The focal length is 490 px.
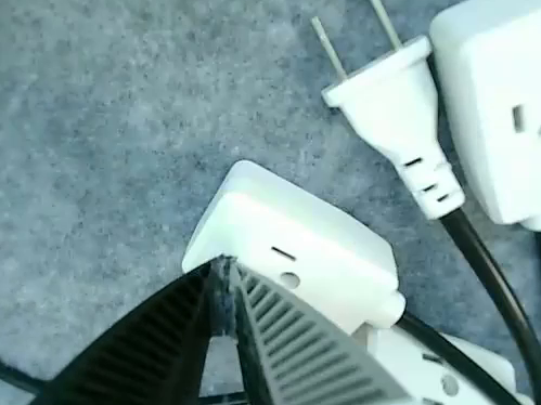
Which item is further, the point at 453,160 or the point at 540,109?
the point at 453,160

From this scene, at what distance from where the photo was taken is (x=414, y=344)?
0.133 meters

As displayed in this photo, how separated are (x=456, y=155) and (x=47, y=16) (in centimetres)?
9.9

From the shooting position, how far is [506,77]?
94 mm

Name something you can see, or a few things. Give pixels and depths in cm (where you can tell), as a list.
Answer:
- flat white plastic outlet block (306, 245)
- white two-prong plug (393, 109): 10.5 cm
- squarer white socket cube (523, 89): 9.5 cm
- grey carpet (68, 109): 11.5 cm

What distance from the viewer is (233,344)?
15.0 cm

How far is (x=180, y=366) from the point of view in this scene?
95 millimetres

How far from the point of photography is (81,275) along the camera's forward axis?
13.8cm

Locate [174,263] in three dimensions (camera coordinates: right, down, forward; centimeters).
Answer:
(-2.7, 1.7, 13.6)

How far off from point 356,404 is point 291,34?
0.250 ft

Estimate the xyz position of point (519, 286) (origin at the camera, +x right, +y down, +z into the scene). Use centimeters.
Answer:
(7.1, 2.4, 14.3)

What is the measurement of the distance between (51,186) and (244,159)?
0.165 feet

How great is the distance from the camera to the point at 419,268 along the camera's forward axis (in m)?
0.139

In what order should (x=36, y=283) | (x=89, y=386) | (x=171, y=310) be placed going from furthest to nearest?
(x=36, y=283) > (x=171, y=310) > (x=89, y=386)

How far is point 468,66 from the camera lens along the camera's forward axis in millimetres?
93

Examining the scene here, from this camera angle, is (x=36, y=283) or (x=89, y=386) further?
(x=36, y=283)

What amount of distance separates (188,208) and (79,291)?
0.043 metres

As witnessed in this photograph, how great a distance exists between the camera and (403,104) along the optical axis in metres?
0.104
